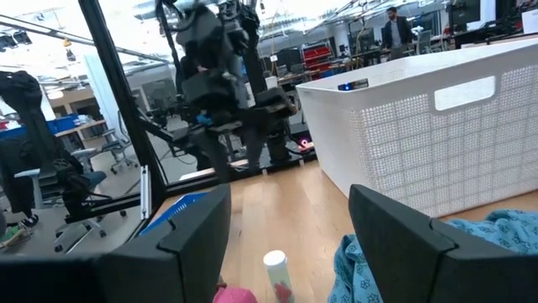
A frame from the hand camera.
can u tell if the basket @ (426, 137) is left or right of gripper -> For the basket @ (426, 137), it's right.
remaining TCP advance to the basket @ (426, 137)? (Unit: mm) -> Still 242mm.
